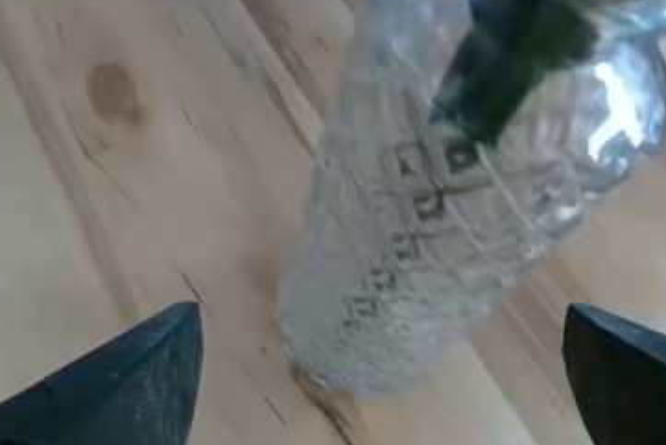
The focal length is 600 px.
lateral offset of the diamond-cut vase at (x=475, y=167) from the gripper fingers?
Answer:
right: 1.3 cm
